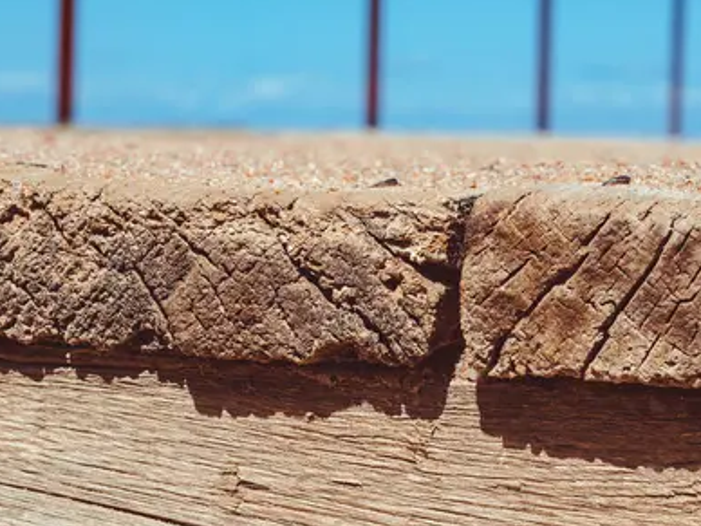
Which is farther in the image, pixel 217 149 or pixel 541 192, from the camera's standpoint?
pixel 217 149

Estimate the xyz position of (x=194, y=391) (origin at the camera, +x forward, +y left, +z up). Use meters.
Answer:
(2.85, 0.35, -0.29)

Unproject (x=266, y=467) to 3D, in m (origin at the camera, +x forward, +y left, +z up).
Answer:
(2.80, 0.18, -0.45)

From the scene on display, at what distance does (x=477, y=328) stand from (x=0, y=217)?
44.5 inches

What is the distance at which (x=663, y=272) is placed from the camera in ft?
7.83

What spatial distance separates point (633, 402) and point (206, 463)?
0.95 m

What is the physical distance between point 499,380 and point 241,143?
3.04 m

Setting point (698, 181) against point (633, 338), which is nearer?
point (633, 338)

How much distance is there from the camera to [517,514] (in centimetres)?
263

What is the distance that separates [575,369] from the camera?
2.48 meters

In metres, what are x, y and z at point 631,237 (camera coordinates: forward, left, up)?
(2.40, -0.53, 0.05)

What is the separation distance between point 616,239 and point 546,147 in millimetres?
3206

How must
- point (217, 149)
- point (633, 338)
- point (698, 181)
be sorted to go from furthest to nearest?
1. point (217, 149)
2. point (698, 181)
3. point (633, 338)

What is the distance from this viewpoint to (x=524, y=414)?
8.59 feet

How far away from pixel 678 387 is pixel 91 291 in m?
1.27

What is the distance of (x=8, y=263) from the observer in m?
2.90

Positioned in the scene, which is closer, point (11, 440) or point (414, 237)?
point (414, 237)

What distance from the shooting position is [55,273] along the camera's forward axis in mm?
2849

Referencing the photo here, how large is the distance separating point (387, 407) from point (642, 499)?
55cm

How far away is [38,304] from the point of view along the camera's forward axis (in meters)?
2.88

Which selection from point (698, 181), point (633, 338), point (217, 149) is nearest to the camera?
point (633, 338)

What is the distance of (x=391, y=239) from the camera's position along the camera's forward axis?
2.57 metres

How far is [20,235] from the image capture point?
2874 millimetres
